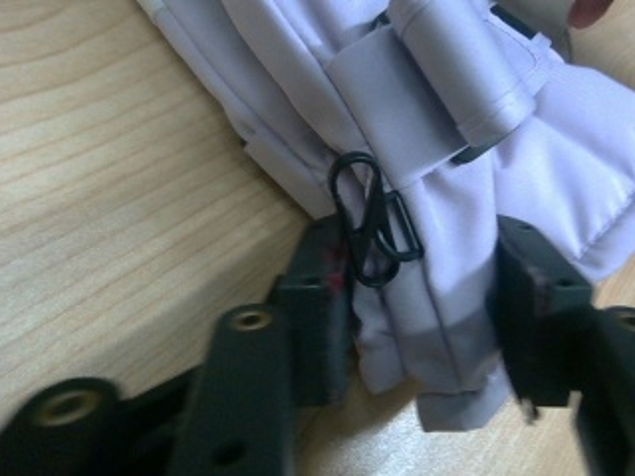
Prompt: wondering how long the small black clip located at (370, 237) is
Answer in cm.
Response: 2.6 centimetres.

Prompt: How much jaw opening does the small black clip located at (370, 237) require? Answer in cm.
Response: 1.4 centimetres.

